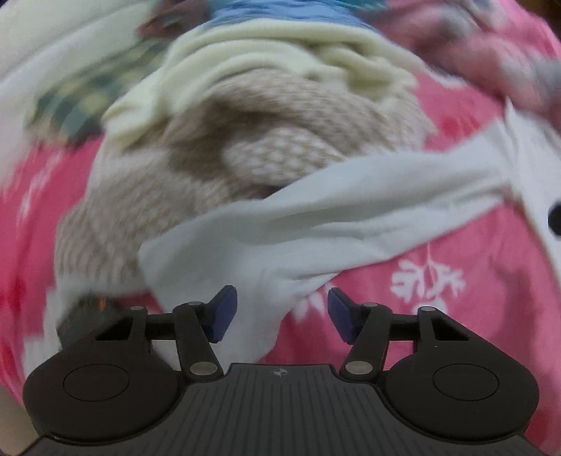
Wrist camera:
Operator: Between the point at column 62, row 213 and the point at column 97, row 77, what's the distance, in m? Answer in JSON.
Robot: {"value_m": 0.339}
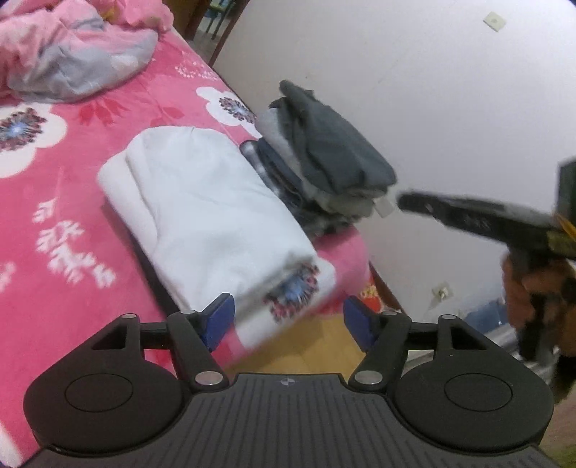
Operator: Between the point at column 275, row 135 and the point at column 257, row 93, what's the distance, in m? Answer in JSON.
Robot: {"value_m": 1.360}
